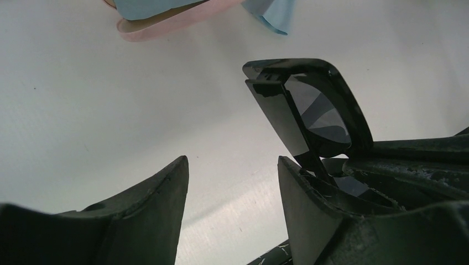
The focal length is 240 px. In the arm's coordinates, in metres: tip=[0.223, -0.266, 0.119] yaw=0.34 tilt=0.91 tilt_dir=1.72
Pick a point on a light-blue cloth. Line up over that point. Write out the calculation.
Light-blue cloth: at (272, 11)
Spot straight below the gripper: (210, 151)
Offset right in the image ≈ 0.064 m
Offset up in the image ≈ 0.149 m
Image right, in the arm's axes = (cos(yaw), sin(yaw)) = (cos(0.34), sin(0.34)) = (0.943, 0.333)
Image up, in the arm's axes = (-sin(yaw), cos(yaw)) = (-0.333, 0.943)
Move = offset right × image right + offset up × image up = 0.064 × (0.943, 0.333) + 0.149 × (-0.333, 0.943) = (0.011, 0.162) m
Goal = tip + move = (0.223, -0.266) + (0.011, 0.162) = (0.234, -0.104) m
Length of the move = √(0.011² + 0.162²) = 0.162 m
Lined up already (within 0.02 m)? 0.162 ≥ 0.02, so no
